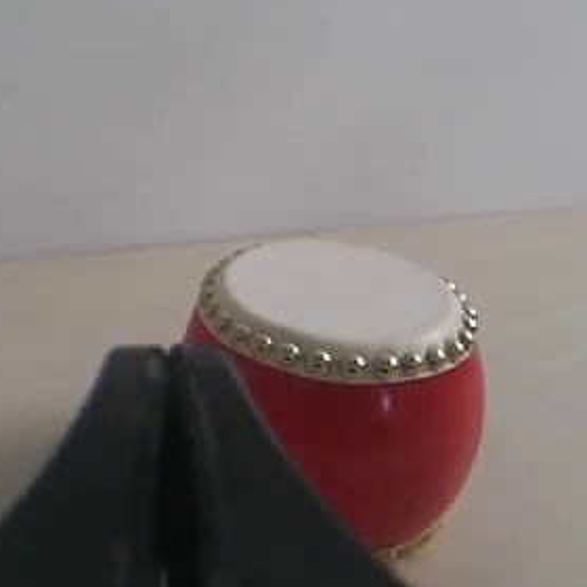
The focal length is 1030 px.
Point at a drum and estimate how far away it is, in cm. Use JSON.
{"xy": [353, 349], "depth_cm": 41.4}
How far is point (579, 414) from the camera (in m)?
0.57
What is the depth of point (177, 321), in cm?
65.5
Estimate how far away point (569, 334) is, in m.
0.66
